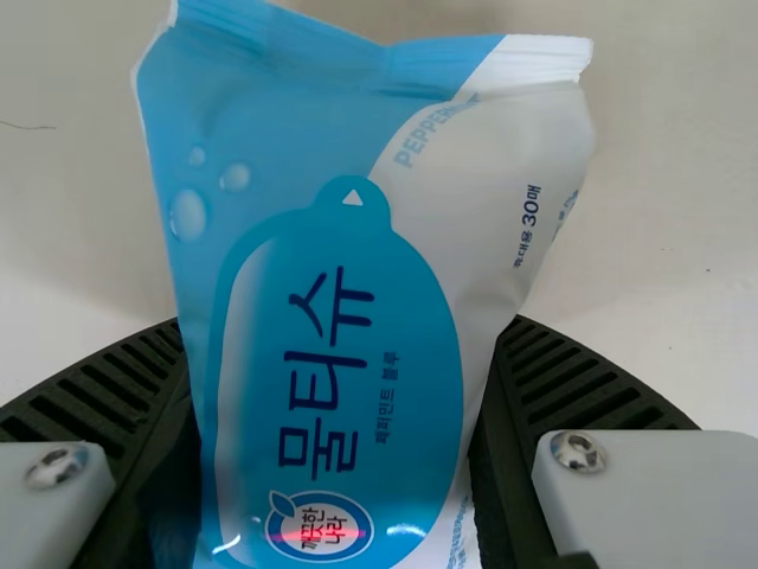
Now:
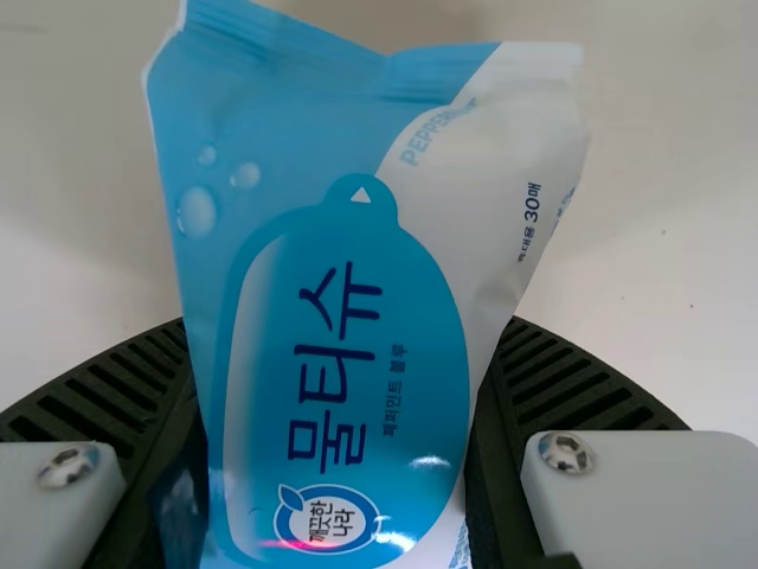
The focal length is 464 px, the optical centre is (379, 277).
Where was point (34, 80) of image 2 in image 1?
[45, 174]
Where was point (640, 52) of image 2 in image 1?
[649, 82]
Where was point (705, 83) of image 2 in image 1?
[734, 105]
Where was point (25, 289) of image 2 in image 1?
[40, 371]
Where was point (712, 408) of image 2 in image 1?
out of view
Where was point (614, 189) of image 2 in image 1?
[643, 230]
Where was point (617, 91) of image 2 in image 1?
[630, 125]
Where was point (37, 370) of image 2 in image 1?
hidden
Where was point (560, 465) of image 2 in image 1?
on the gripper
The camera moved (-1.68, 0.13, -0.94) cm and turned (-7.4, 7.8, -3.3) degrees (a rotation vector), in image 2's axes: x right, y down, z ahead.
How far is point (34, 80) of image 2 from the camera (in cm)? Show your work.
Same point in image 1: (45, 174)
Lens distortion: small
Without the rotation = (45, 174) rotated by (7.4, -7.8, 3.3) degrees = (-71, 67)
Parallax in x = -71 - 34 = -105 px
Pixels from centre = -71 - 379 = -450 px
Depth = (focal length * move right - pixels from centre * move ahead) / parallax = (464 * (-1.68) - (-450) * (-0.94)) / (-105) = (-779.52 - 423) / (-105) = -1202.52 / (-105) = 11.5 cm
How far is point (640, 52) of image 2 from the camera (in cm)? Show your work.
Same point in image 1: (649, 82)
Lens distortion: small
Without the rotation = (649, 82) rotated by (7.4, -7.8, 3.3) degrees = (595, 38)
Parallax in x = 595 - 640 = -45 px
Pixels from centre = 595 - 379 = 216 px
Depth = (focal length * move right - pixels from centre * move ahead) / parallax = (464 * (-1.68) - 216 * (-0.94)) / (-45) = (-779.52 - (-203.04)) / (-45) = -576.48 / (-45) = 12.8 cm
